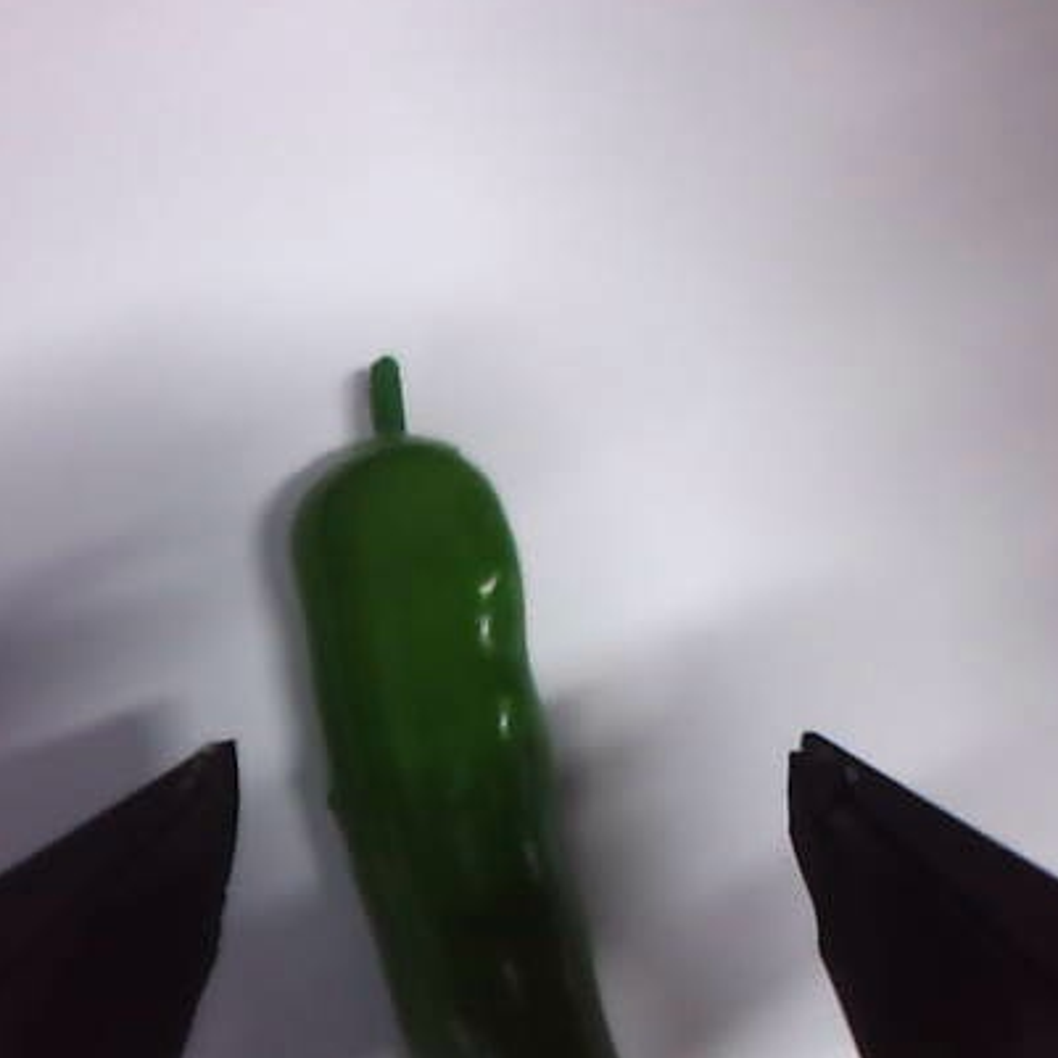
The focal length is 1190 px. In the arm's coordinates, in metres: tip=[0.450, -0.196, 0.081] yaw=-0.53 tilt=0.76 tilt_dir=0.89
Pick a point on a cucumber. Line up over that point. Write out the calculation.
Cucumber: pixel (436, 750)
Where the gripper would land: (484, 826)
Error right in the picture ≈ -0.007 m
Error up in the picture ≈ 0.010 m
Picture right, in the arm's axes = (cos(yaw), sin(yaw)) = (cos(-0.53), sin(-0.53)) = (0.863, -0.506)
Picture up, in the arm's axes = (-sin(yaw), cos(yaw)) = (0.506, 0.863)
Move = error right × picture right + error up × picture up = -0.007 × (0.863, -0.506) + 0.010 × (0.506, 0.863) = (-0.001, 0.012) m
Target = tip + move = (0.450, -0.196) + (-0.001, 0.012) = (0.449, -0.184) m
Distance to move = √((-0.001)² + 0.012²) = 0.012 m
Lined up before the move (within 0.02 m)? 0.012 < 0.02, so yes
